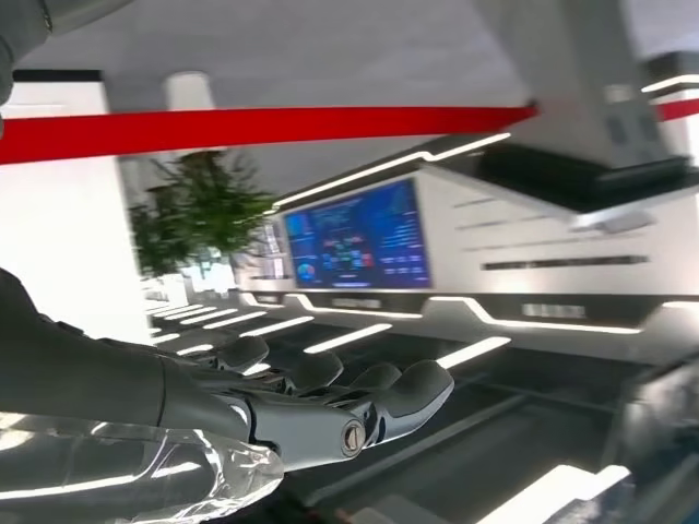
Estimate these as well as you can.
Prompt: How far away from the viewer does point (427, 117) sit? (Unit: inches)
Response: About 34 inches

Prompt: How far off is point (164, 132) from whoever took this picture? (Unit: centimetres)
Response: About 57 centimetres

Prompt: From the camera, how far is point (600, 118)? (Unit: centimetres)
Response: About 80 centimetres

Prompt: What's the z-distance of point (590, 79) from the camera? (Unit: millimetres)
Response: About 809 millimetres

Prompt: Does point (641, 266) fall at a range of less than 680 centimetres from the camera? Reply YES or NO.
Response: YES

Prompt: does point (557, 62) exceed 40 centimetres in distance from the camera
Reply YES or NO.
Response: YES

